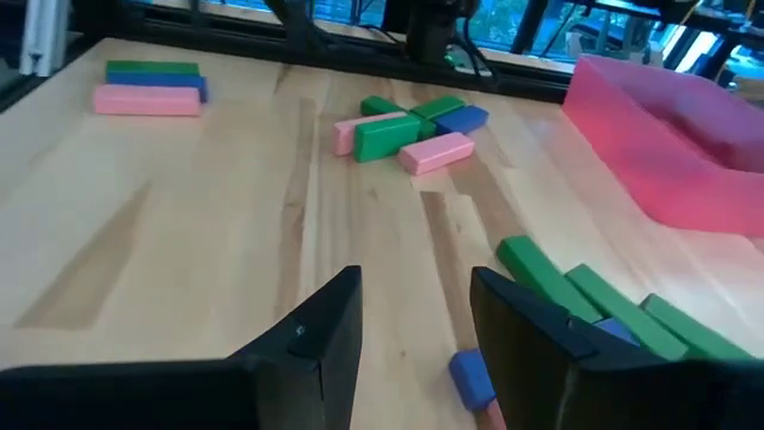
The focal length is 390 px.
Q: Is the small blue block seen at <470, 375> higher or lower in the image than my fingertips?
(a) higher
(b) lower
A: (b)
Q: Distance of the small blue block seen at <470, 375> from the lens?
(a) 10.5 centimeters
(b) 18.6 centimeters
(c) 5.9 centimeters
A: (b)
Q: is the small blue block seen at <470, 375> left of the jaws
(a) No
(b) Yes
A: (a)
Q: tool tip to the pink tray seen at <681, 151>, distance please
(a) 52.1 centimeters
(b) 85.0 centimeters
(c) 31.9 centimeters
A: (c)
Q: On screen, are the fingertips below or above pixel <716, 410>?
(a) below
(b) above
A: (b)
